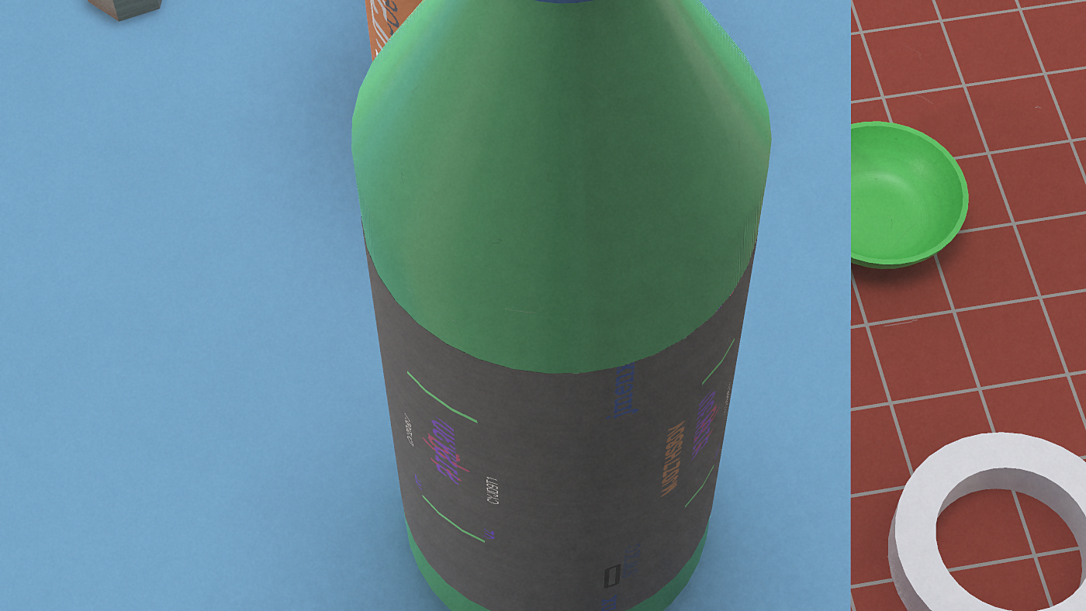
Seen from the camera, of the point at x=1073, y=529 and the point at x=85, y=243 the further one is the point at x=1073, y=529.
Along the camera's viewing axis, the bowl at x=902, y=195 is 109.4 centimetres out.
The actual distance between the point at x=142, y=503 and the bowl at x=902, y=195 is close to 71.2 centimetres.
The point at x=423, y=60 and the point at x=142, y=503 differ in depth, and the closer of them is the point at x=423, y=60.
